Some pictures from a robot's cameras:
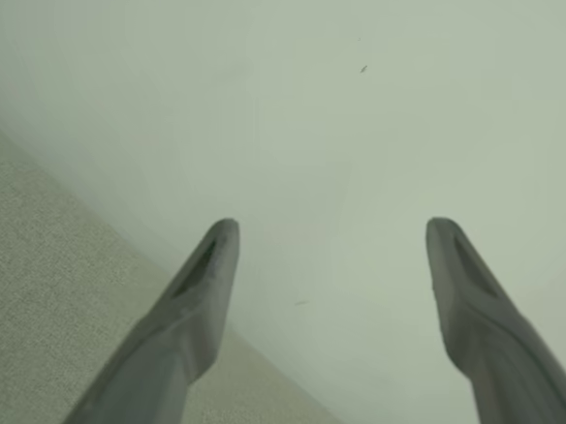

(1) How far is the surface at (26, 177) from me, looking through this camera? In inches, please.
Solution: 14 inches
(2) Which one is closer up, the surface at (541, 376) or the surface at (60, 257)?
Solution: the surface at (541, 376)
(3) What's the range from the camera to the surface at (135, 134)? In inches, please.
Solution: 19 inches
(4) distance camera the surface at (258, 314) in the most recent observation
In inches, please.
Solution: 23 inches
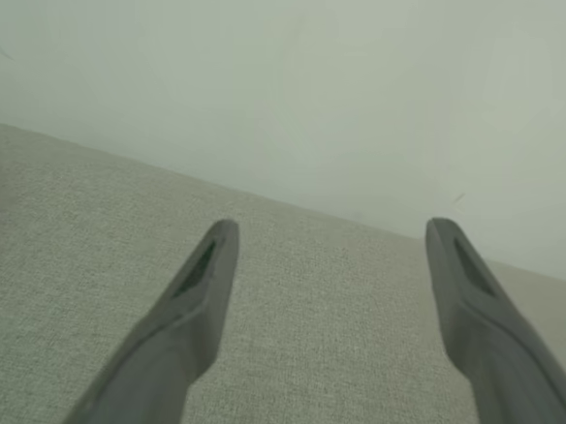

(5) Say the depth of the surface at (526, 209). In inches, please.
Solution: 22 inches
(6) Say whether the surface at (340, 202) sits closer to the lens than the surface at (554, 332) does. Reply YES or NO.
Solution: NO
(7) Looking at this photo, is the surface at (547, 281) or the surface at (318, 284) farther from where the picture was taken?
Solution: the surface at (547, 281)
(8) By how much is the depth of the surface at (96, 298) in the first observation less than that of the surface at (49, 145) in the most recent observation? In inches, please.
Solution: 3 inches
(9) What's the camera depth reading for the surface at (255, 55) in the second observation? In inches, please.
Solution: 20 inches
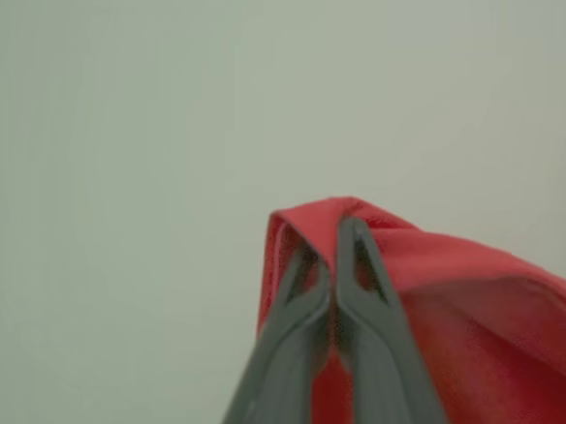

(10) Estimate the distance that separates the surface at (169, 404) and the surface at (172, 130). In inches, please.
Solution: 9 inches
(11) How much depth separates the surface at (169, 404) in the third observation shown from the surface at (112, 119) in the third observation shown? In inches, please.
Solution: 4 inches
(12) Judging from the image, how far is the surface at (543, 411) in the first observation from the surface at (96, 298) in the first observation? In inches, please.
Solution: 12 inches
